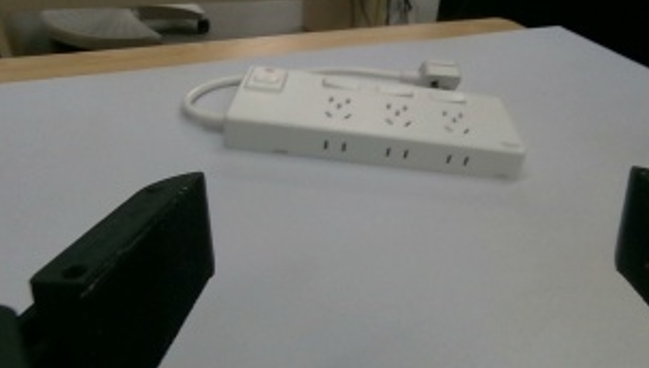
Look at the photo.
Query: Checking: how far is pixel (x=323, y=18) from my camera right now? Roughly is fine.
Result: Roughly 2053 millimetres from the viewpoint.
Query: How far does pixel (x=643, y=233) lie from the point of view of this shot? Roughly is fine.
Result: Looks like 85 millimetres.
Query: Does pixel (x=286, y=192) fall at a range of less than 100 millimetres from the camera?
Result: No.
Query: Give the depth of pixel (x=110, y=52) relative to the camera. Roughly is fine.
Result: The depth is 482 millimetres.
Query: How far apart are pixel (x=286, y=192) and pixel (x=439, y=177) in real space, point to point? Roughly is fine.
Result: Straight line: 109 millimetres.
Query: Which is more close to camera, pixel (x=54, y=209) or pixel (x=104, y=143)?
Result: Pixel (x=54, y=209) is in front.
